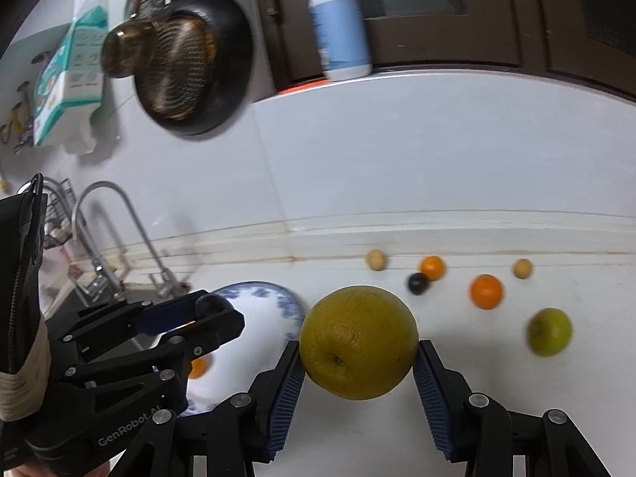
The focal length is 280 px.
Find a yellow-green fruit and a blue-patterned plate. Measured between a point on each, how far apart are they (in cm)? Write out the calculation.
Yellow-green fruit: at (358, 339), depth ≈ 9.8 cm
Blue-patterned plate: at (272, 310), depth ≈ 33.9 cm
Gap across the image ≈ 11.1 cm
Depth gap = 33.9 - 9.8 = 24.1 cm
Distance = √(gap across the image² + depth gap²) = √(11.1² + 24.1²) = 26.5 cm
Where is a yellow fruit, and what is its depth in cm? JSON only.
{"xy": [522, 269], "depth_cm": 31.3}
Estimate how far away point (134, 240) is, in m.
0.502
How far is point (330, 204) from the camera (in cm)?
38.4
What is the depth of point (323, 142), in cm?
32.7
